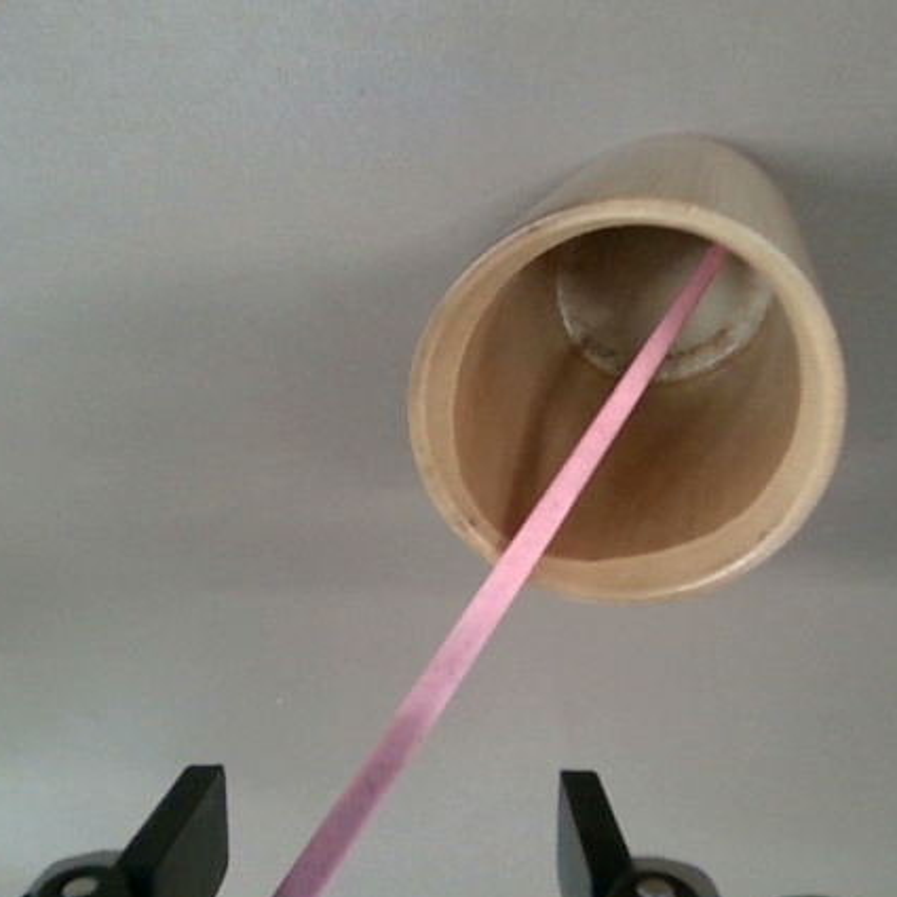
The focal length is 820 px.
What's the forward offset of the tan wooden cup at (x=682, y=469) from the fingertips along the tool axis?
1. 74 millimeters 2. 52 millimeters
2
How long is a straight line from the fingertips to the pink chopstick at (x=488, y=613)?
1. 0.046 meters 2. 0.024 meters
1
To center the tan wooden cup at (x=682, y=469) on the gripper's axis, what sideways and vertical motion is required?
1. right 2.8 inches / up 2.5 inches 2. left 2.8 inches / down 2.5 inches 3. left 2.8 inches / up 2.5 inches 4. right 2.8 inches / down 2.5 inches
1
